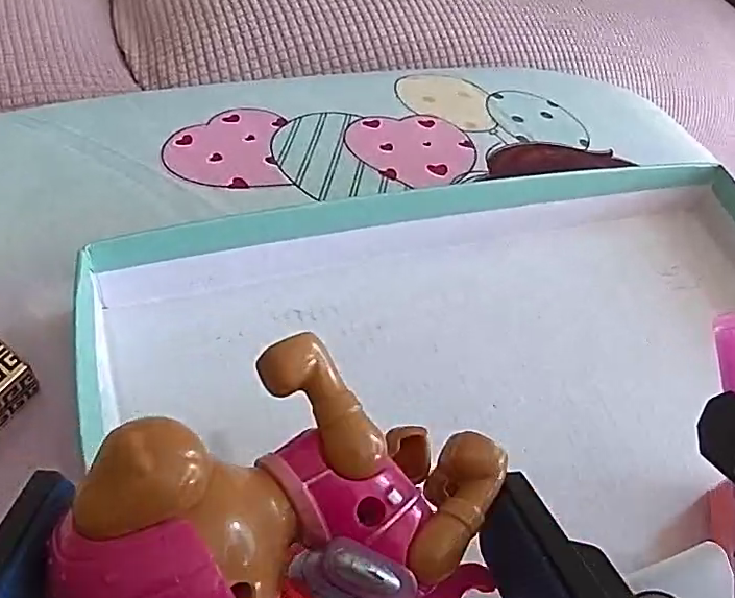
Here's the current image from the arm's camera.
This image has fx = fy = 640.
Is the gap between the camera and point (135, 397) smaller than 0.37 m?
Yes.
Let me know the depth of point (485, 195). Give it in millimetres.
238 mm.
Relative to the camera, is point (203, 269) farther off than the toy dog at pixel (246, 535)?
Yes.
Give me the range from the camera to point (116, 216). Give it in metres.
0.234 m.
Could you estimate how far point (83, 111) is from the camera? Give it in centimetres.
27.8 cm.
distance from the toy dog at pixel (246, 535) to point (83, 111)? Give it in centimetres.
25.7 cm.
